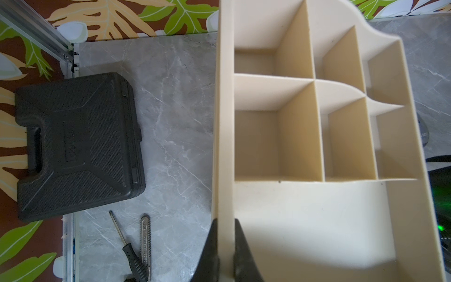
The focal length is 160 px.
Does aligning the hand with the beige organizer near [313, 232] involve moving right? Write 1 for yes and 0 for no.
1
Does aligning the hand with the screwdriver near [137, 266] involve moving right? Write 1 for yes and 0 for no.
0
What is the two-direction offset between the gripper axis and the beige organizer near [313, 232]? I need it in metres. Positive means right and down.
(0.080, 0.046)
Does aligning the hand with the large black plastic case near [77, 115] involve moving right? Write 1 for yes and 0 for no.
0
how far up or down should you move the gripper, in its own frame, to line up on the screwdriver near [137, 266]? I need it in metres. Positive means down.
0.243
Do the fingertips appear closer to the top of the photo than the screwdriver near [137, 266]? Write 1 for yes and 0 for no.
1
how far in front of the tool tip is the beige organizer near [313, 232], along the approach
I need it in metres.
0.029
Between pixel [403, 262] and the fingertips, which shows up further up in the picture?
the fingertips
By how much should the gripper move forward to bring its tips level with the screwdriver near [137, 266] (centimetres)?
10.1
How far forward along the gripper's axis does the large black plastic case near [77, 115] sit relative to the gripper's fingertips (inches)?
8.5
